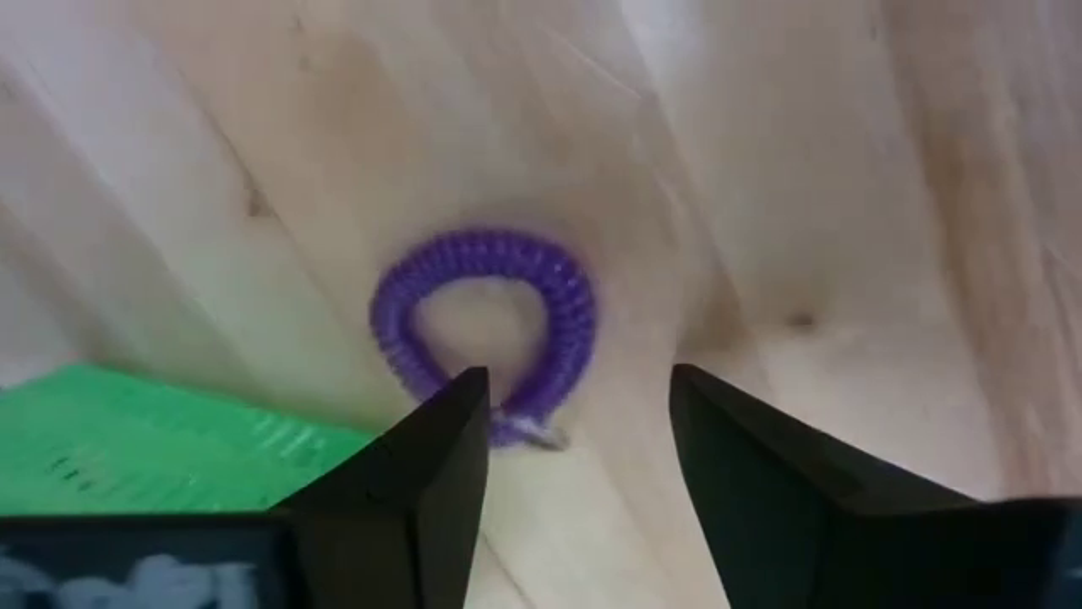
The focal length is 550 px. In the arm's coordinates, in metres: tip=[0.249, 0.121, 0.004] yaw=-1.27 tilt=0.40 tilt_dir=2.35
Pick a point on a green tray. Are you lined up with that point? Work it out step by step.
Green tray: at (153, 450)
Going straight down, the gripper lands at: (607, 364)
Error right in the picture ≈ -0.112 m
Error up in the picture ≈ -0.034 m
Picture right, in the arm's axes = (cos(yaw), sin(yaw)) = (cos(-1.27), sin(-1.27)) = (0.296, -0.955)
Picture up, in the arm's axes = (-sin(yaw), cos(yaw)) = (0.955, 0.296)
Move = error right × picture right + error up × picture up = -0.112 × (0.296, -0.955) + (-0.034) × (0.955, 0.296) = (-0.066, 0.097) m
Target = tip + move = (0.249, 0.121) + (-0.066, 0.097) = (0.183, 0.218) m
Length of the move = √((-0.066)² + 0.097²) = 0.117 m
Lined up (within 0.02 m)? 0.117 ≥ 0.02, so no
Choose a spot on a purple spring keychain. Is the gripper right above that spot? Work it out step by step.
Purple spring keychain: at (486, 339)
Going straight down, the gripper lands at: (607, 364)
Error right in the picture ≈ -0.028 m
Error up in the picture ≈ 0.001 m
Picture right, in the arm's axes = (cos(yaw), sin(yaw)) = (cos(-1.27), sin(-1.27)) = (0.296, -0.955)
Picture up, in the arm's axes = (-sin(yaw), cos(yaw)) = (0.955, 0.296)
Move = error right × picture right + error up × picture up = -0.028 × (0.296, -0.955) + 0.001 × (0.955, 0.296) = (-0.007, 0.027) m
Target = tip + move = (0.249, 0.121) + (-0.007, 0.027) = (0.242, 0.148) m
Length of the move = √((-0.007)² + 0.027²) = 0.028 m
Lined up (within 0.02 m)? 0.028 ≥ 0.02, so no
